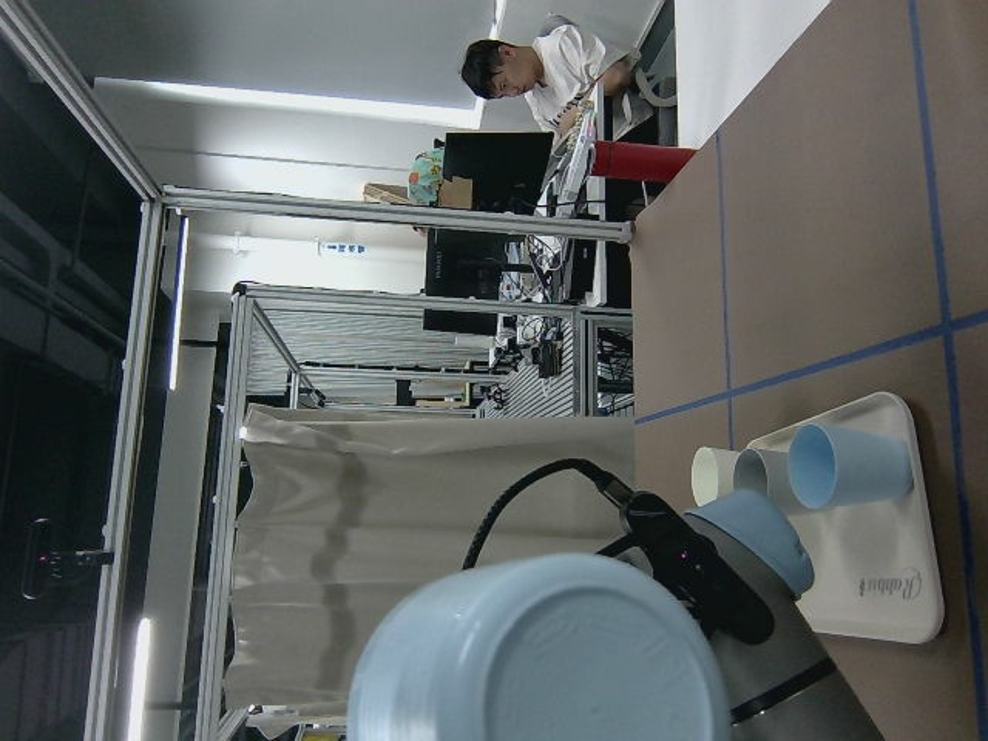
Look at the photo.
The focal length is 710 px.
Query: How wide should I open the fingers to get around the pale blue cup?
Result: Roughly 67 millimetres.
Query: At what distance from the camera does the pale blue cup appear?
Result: Depth: 612 millimetres.
